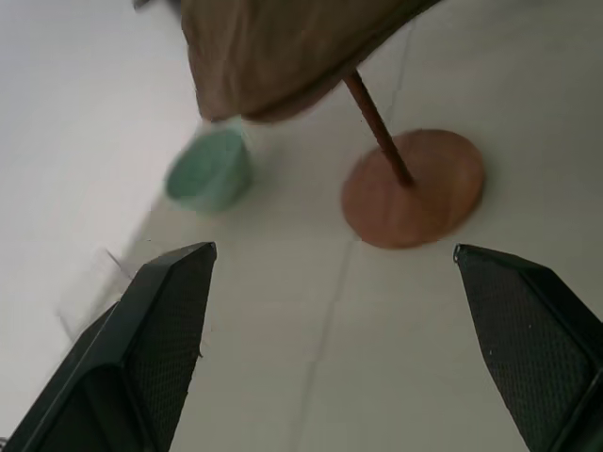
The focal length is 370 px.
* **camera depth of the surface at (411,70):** 18 inches
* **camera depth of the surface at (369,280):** 13 inches
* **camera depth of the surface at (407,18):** 5 inches
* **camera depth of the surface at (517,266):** 3 inches
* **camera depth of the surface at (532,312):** 3 inches
